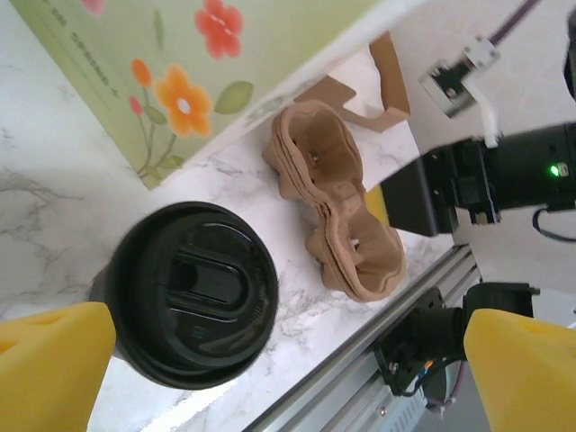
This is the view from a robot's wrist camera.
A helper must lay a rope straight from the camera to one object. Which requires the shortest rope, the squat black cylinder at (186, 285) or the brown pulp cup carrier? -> The squat black cylinder.
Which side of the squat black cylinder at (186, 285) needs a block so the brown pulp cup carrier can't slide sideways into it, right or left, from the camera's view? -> Right.
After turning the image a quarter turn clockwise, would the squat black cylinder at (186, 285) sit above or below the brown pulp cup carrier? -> Above.
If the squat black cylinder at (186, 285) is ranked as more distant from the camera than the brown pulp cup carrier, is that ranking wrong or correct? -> Wrong.
